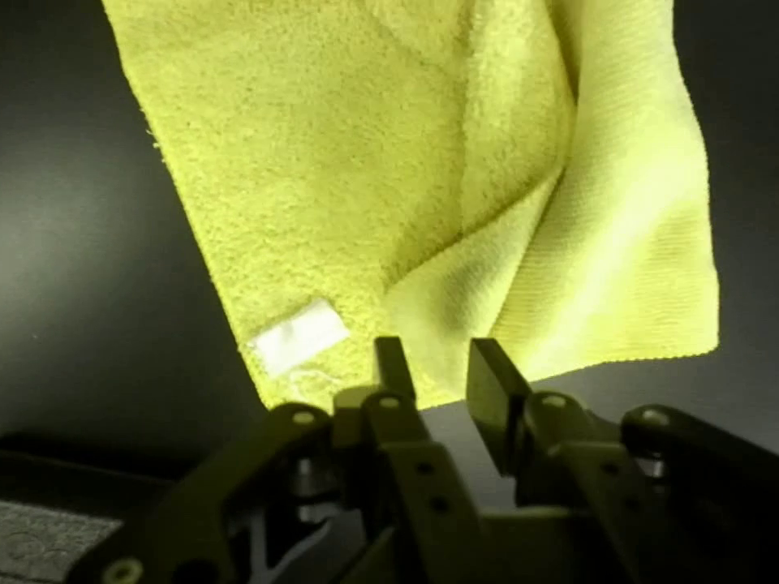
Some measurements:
Which side of the white label is the black block seen at 27,527 on in the image, left or right?
A: left
B: right
A
Relative position in the image: is the cloth seen at 294,186 right or left of the black block seen at 27,527?
A: left
B: right
B
Is the white label less than 0.72 cm wide?
A: Yes
B: No
B
On the screen, to get to the black block seen at 27,527, which vertical direction does the white label need to take?
A: down
B: up
A
If the black block seen at 27,527 were slid to the cloth seen at 294,186, which way would it move in the image, down or up?
A: down
B: up
B
